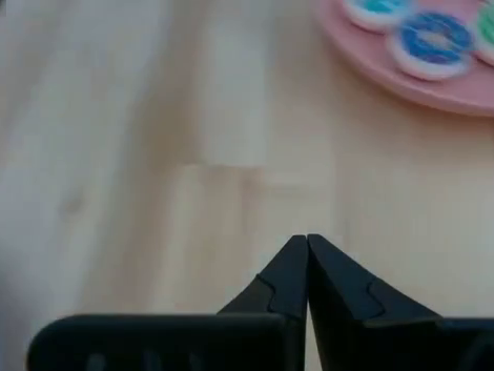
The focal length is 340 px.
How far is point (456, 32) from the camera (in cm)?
20.1
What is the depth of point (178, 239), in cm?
17.5
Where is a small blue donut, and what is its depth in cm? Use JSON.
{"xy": [435, 22], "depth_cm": 20.3}
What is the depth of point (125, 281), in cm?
16.7
